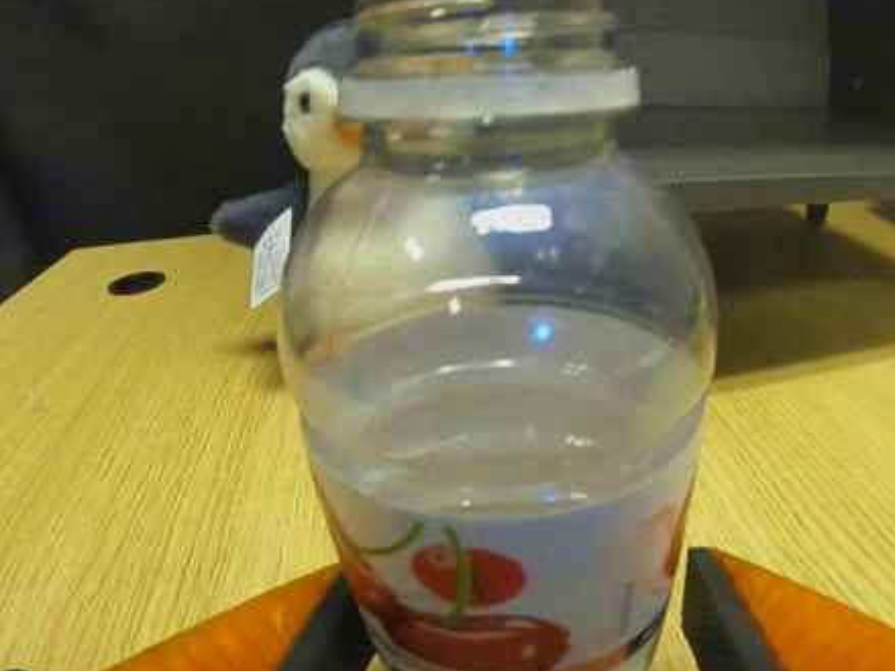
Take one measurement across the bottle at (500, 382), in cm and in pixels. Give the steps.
Real size: about 6.1 cm
Edge pixels: (288, 382), (706, 382)
Apparent size = 706 - 288 = 418 px
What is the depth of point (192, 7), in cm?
57.4
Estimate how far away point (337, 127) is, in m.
0.306
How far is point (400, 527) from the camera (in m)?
0.086
